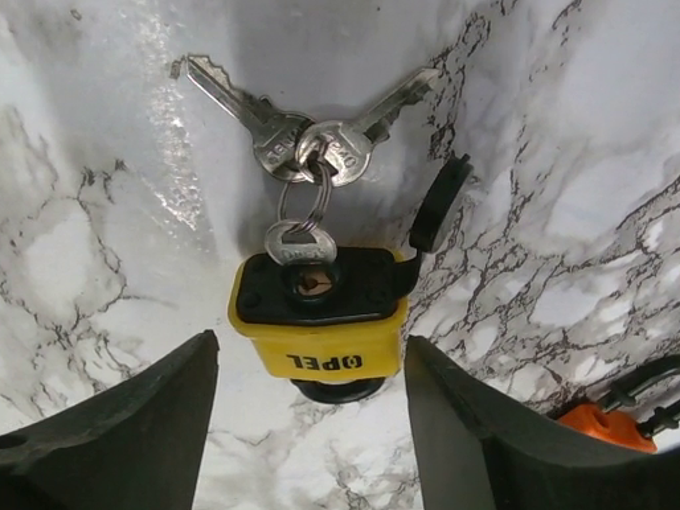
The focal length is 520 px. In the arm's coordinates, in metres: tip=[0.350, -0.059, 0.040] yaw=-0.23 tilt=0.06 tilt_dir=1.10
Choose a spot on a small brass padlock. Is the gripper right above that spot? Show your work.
Small brass padlock: pixel (322, 324)
Spot straight below the gripper: (310, 346)
Error right in the image ≈ 0.004 m
Error up in the image ≈ 0.014 m
Image right, in the arm's axes = (cos(yaw), sin(yaw)) = (cos(-0.23), sin(-0.23)) = (0.974, -0.228)
Image up, in the arm's axes = (-sin(yaw), cos(yaw)) = (0.228, 0.974)
Move = error right * image right + error up * image up = 0.004 * (0.974, -0.228) + 0.014 * (0.228, 0.974) = (0.007, 0.013) m
Target = tip + move = (0.350, -0.059) + (0.007, 0.013) = (0.357, -0.046) m
Length of the move = sqrt(0.007^2 + 0.013^2) = 0.015 m
Lined up (within 0.02 m)? 0.015 < 0.02, so yes
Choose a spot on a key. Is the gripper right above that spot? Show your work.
Key: pixel (351, 142)
Spot straight below the gripper: (310, 346)
Error right in the image ≈ 0.011 m
Error up in the image ≈ 0.052 m
Image right, in the arm's axes = (cos(yaw), sin(yaw)) = (cos(-0.23), sin(-0.23)) = (0.974, -0.228)
Image up, in the arm's axes = (-sin(yaw), cos(yaw)) = (0.228, 0.974)
Move = error right * image right + error up * image up = 0.011 * (0.974, -0.228) + 0.052 * (0.228, 0.974) = (0.023, 0.048) m
Target = tip + move = (0.350, -0.059) + (0.023, 0.048) = (0.373, -0.011) m
Length of the move = sqrt(0.023^2 + 0.048^2) = 0.053 m
Lined up (within 0.02 m)? 0.053 >= 0.02, so no
